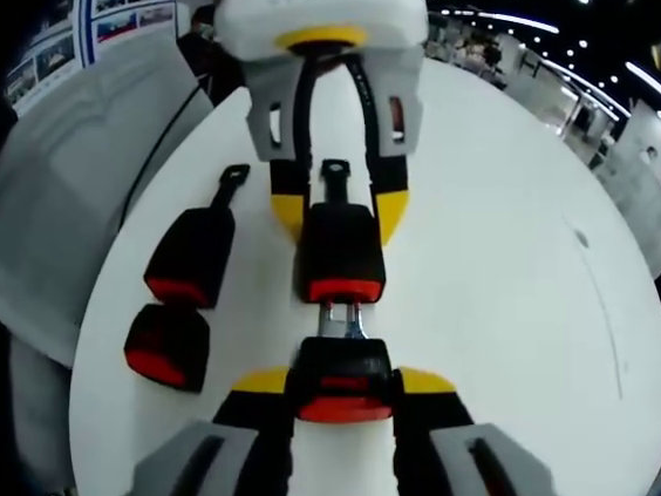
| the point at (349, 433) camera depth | 112 mm. |
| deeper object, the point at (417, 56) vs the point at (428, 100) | The point at (428, 100). |
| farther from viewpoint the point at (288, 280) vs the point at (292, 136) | The point at (288, 280). |
